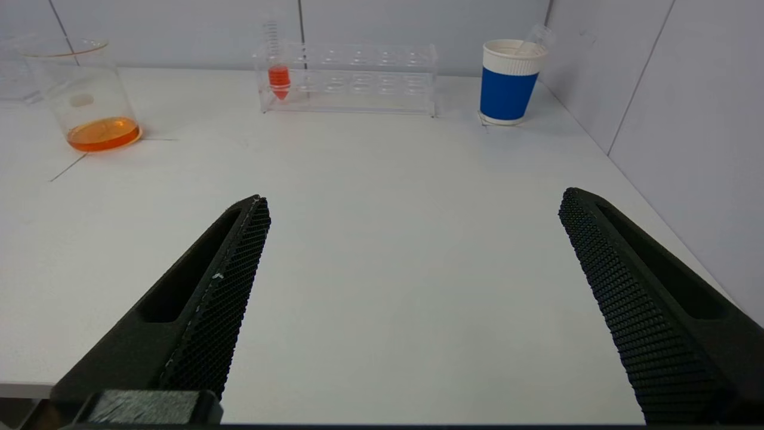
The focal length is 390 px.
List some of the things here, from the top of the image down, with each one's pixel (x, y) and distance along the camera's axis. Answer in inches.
1. clear test tube rack: [324, 77], 24.5 in
2. blue paper cup: [508, 80], 18.3 in
3. clear plastic beaker: [83, 88], 15.5 in

